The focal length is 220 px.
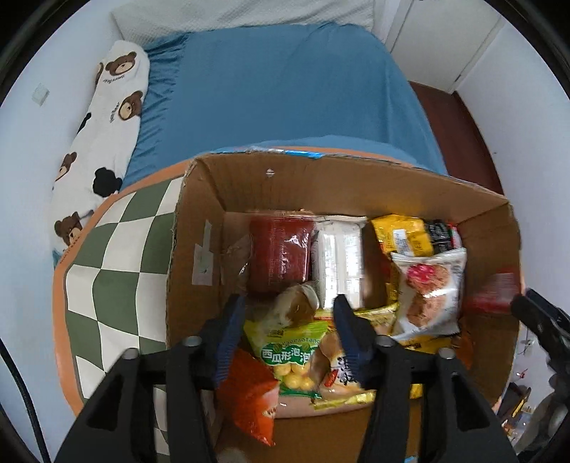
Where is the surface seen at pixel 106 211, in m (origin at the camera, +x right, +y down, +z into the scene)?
(-0.298, -0.051, 0.272)

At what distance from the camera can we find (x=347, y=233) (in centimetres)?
19.4

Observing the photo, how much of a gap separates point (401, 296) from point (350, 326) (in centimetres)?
11.4

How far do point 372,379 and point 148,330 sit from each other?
0.716ft

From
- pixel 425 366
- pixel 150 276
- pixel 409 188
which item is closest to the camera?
pixel 425 366

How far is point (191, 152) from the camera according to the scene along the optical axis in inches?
23.70

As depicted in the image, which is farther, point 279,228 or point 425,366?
point 279,228

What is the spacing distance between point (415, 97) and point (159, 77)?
3.678ft

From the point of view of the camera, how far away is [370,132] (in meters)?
0.606

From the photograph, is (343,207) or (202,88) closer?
(343,207)

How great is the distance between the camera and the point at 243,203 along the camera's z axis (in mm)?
194

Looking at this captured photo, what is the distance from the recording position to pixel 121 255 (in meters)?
0.208

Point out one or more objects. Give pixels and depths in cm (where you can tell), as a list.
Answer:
- white pack (342, 256): 19.0 cm
- yellow bag (403, 235): 20.4 cm
- blue sheet (285, 89): 64.1 cm
- red package (281, 253): 19.4 cm
- bear-print pillow (107, 125)
- white cookie packet (428, 292): 14.8 cm

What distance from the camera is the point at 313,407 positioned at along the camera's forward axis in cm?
18.5

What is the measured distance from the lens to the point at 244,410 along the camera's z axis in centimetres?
12.9

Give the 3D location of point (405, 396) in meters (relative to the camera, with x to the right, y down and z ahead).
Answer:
(0.037, 0.048, 0.047)

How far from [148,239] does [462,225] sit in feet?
1.308

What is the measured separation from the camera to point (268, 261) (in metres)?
0.195
